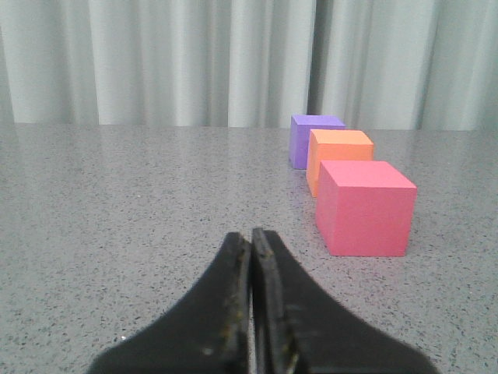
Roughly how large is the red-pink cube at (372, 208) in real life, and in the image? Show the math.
Actual size ≈ 8.2 cm
Opposite edges: (316, 208), (413, 208)
Apparent size = 413 − 316 = 97 px
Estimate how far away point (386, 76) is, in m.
0.72
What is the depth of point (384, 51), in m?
0.70
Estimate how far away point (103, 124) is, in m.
0.69
